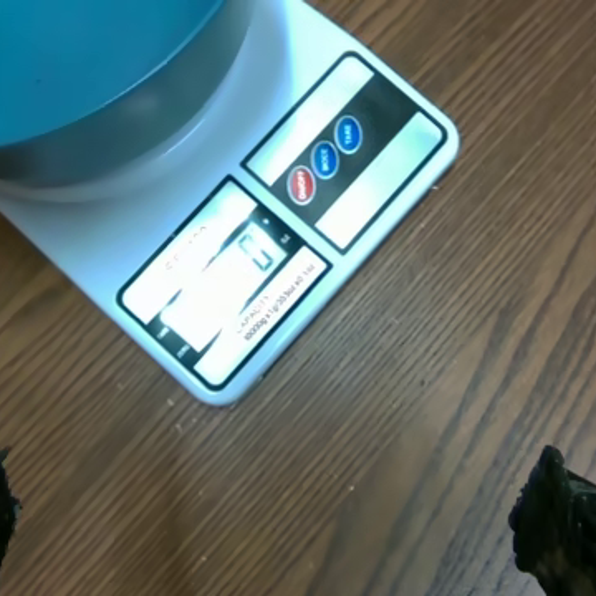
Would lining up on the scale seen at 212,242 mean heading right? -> No
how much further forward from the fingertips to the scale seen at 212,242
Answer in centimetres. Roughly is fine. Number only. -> 13
